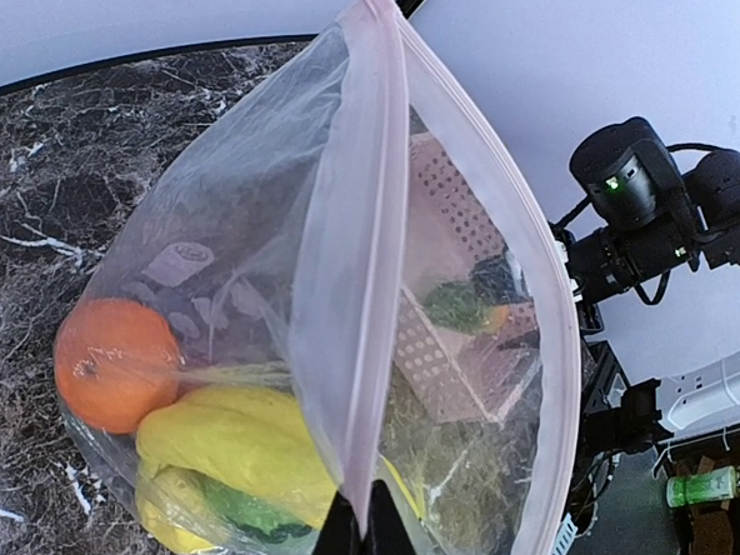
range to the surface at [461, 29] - 0.656 metres
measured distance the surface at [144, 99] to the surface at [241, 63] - 0.155 metres
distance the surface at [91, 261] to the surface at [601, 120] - 0.700 metres
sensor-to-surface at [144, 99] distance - 0.398 metres
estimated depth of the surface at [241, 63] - 0.499 metres
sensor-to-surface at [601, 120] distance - 0.579 metres
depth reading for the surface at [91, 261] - 0.312 metres
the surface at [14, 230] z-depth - 0.278 metres
